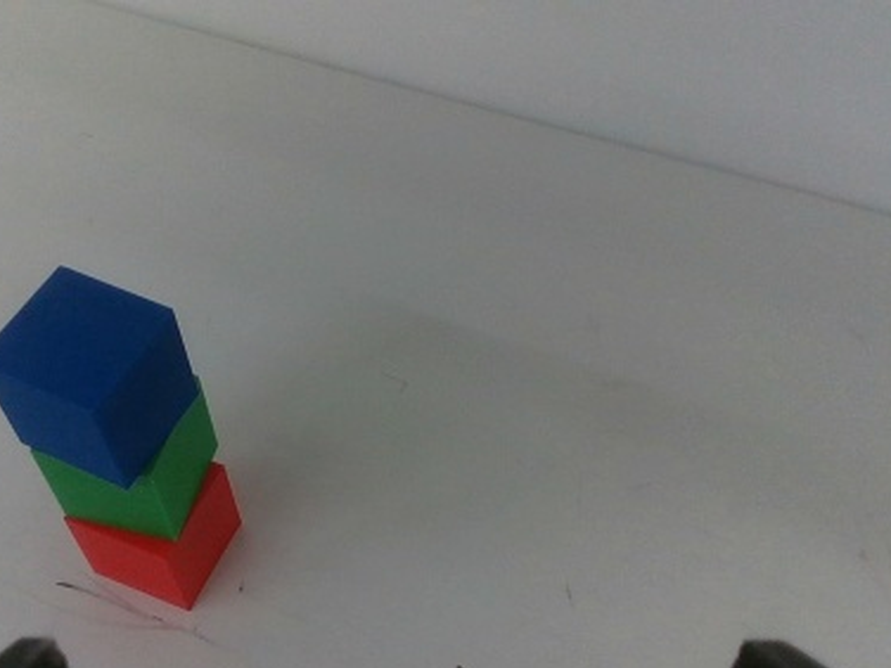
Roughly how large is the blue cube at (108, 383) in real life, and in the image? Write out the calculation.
Real span ≈ 6.8 cm
Endpoints: (15, 317), (171, 429)
Span in pixels = √((171 − 15)² + (429 − 317)²) = 192 px
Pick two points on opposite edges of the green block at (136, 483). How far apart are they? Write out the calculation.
Real span ≈ 6.4 cm
Endpoints: (64, 508), (212, 458)
Span in pixels = √((212 − 64)² + (508 − 458)²) = 156 px
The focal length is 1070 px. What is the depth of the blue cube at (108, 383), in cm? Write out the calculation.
Distance = focal length × real span ÷ span in pixels = 1070 × 6.8 ÷ 192 = 37.9 cm
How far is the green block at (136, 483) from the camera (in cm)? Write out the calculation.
Distance = focal length × real span ÷ span in pixels = 1070 × 6.4 ÷ 156 = 43.9 cm
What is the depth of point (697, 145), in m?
0.607
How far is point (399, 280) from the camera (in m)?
0.587
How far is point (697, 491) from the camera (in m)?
0.493
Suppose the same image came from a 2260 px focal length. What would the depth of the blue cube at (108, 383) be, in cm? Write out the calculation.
Distance = focal length × real span ÷ span in pixels = 2260 × 6.8 ÷ 192 = 80.0 cm
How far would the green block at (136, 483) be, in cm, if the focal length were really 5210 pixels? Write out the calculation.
Distance = focal length × real span ÷ span in pixels = 5210 × 6.4 ÷ 156 = 213.7 cm
